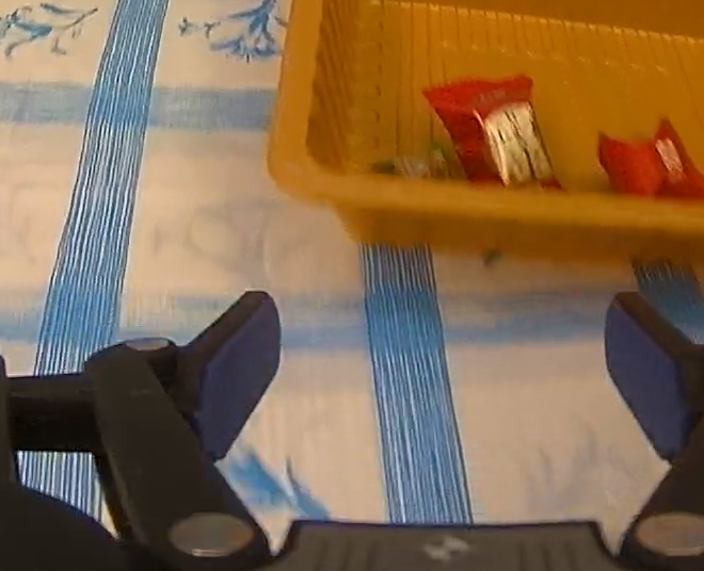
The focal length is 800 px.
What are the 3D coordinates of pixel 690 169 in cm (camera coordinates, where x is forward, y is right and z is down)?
(32.5, 14.9, -4.7)

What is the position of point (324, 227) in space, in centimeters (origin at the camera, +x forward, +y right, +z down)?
(32.8, -1.1, -2.4)

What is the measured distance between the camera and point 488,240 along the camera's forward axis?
31.0 cm

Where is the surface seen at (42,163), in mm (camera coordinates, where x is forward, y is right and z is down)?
(330, -137, -48)

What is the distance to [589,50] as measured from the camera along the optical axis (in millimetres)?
402

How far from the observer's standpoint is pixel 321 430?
0.278 m

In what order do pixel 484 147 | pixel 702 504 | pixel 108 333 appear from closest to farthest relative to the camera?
1. pixel 702 504
2. pixel 108 333
3. pixel 484 147

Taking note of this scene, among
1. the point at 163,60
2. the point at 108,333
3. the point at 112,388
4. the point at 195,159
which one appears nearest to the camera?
the point at 112,388

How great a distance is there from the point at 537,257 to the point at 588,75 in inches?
5.06

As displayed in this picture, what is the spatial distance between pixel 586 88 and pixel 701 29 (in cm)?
9.6

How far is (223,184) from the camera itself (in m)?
0.334

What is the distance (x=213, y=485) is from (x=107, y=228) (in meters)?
0.260

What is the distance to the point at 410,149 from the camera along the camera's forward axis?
351mm

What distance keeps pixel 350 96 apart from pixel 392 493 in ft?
0.600

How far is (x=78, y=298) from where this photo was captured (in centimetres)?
29.7

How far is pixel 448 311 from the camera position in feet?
1.016

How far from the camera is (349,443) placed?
0.905ft

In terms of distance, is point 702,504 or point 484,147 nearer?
point 702,504

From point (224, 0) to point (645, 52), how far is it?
236mm

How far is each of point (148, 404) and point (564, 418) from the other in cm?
22.5

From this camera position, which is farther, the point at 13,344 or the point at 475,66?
the point at 475,66

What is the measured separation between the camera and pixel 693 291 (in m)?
0.323

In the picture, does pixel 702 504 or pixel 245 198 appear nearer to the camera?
pixel 702 504
